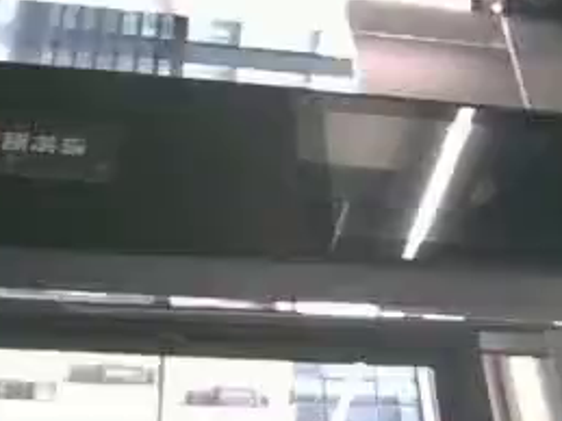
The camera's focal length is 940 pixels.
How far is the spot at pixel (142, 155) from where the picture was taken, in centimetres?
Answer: 55.2 centimetres
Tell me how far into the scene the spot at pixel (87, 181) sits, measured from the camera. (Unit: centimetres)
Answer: 53.6 centimetres
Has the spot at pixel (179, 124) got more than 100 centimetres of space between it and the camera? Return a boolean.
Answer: false
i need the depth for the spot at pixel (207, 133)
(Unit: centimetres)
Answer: 57.0 centimetres
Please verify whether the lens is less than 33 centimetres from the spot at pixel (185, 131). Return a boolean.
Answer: false
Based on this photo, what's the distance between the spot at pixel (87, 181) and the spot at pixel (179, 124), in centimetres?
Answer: 6.9 centimetres
